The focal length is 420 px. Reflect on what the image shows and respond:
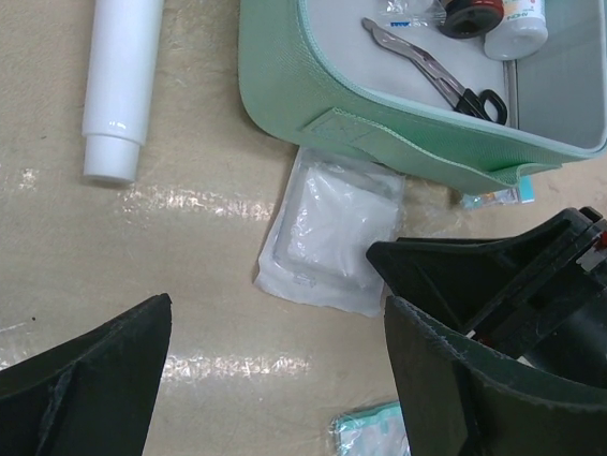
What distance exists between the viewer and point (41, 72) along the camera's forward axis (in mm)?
219

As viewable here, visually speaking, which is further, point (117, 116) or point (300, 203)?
point (300, 203)

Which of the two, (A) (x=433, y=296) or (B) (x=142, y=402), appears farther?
(A) (x=433, y=296)

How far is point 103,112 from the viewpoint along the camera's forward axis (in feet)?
0.677

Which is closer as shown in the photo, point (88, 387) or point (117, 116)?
point (88, 387)

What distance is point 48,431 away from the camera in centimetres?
7.3

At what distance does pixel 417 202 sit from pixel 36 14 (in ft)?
0.899

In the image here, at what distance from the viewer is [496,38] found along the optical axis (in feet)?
1.092

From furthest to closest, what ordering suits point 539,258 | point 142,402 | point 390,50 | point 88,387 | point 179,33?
point 390,50 → point 179,33 → point 539,258 → point 142,402 → point 88,387

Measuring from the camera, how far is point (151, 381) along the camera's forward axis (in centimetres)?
12.5

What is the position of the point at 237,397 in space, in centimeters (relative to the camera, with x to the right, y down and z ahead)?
(-4.1, 10.6, 26.0)

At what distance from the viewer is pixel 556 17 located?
13.11 inches

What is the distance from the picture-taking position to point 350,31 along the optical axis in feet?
0.961

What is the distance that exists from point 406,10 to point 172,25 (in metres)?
0.167

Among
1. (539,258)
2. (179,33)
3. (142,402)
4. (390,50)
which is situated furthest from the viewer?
(390,50)

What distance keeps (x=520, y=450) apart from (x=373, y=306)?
0.822ft

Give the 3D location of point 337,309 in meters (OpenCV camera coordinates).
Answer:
(0.024, 0.058, 0.295)

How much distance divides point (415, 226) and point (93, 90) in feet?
0.785

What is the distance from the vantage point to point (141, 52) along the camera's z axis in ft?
0.704

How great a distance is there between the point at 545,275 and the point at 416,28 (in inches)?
8.52

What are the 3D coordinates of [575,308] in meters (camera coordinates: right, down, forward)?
(0.123, 0.036, 0.187)

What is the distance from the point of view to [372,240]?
0.978 feet

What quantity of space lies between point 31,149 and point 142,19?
0.088 meters
